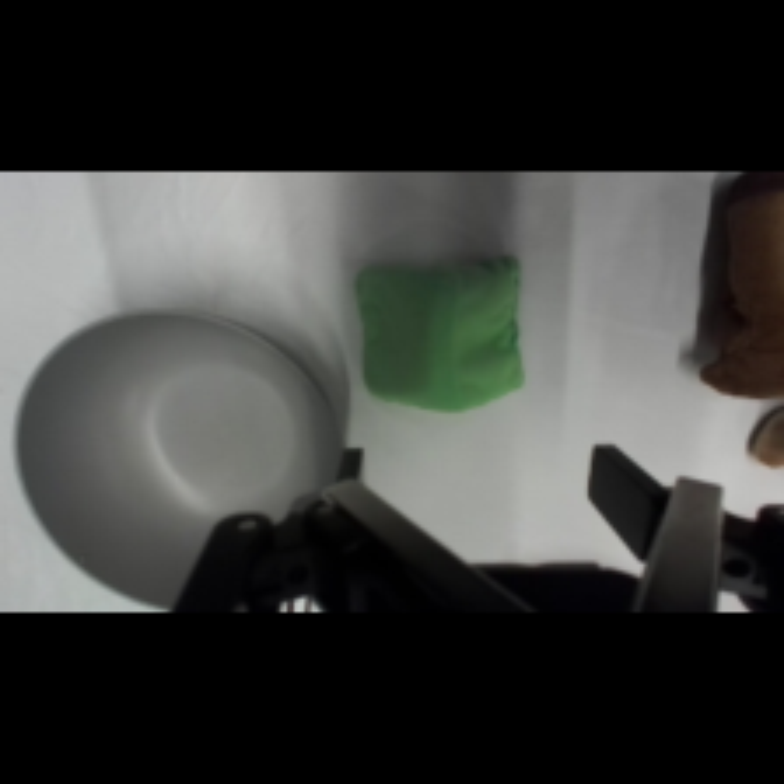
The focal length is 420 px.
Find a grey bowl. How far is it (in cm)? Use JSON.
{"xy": [141, 435], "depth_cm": 27.6}
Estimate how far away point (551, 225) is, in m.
0.247
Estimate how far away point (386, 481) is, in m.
0.292
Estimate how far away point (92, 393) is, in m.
0.244
